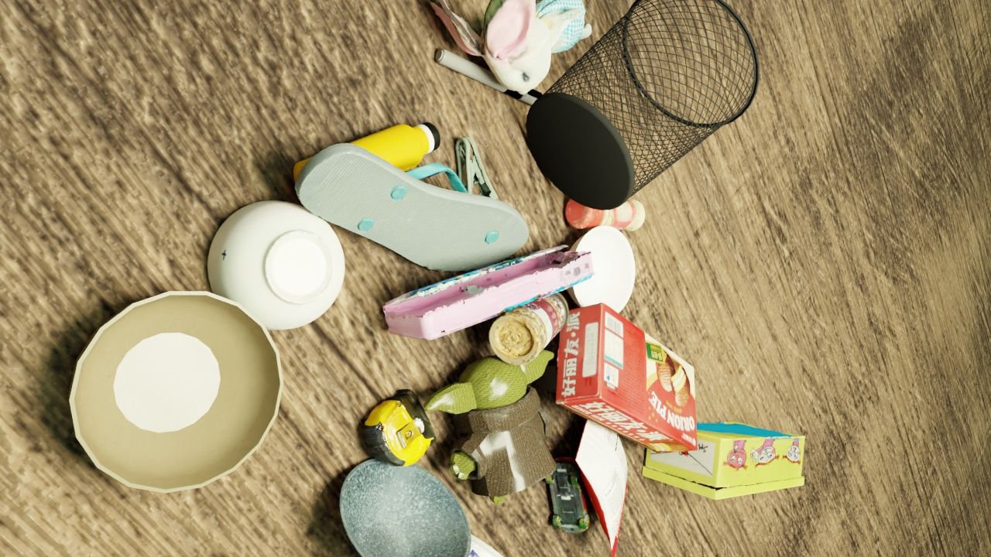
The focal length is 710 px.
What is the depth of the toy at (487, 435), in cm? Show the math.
Edge pixels: (493, 356), (494, 502)
True size parallel to the image plane: about 15.3 cm
Size in pixels = sqrt((494 - 493)^2 + (502 - 356)^2) = 146 px
Depth = focal length * true size / size in pixels = 710 * 15.3 / 146 = 74.4 cm
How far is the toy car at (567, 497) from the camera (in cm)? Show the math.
Edge pixels: (558, 461), (575, 533)
True size parallel to the image plane: about 8.8 cm
Size in pixels = sqrt((575 - 558)^2 + (533 - 461)^2) = 74 px
Depth = focal length * true size / size in pixels = 710 * 8.8 / 74 = 84.4 cm
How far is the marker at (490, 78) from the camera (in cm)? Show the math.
Edge pixels: (435, 53), (537, 99)
True size parallel to the image plane: about 12.0 cm
Size in pixels = sqrt((537 - 435)^2 + (99 - 53)^2) = 112 px
Depth = focal length * true size / size in pixels = 710 * 12.0 / 112 = 76.1 cm
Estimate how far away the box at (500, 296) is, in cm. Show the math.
Edge pixels: (388, 327), (592, 259)
True size parallel to the image plane: about 22.1 cm
Size in pixels = sqrt((592 - 388)^2 + (327 - 259)^2) = 215 px
Depth = focal length * true size / size in pixels = 710 * 22.1 / 215 = 73.0 cm
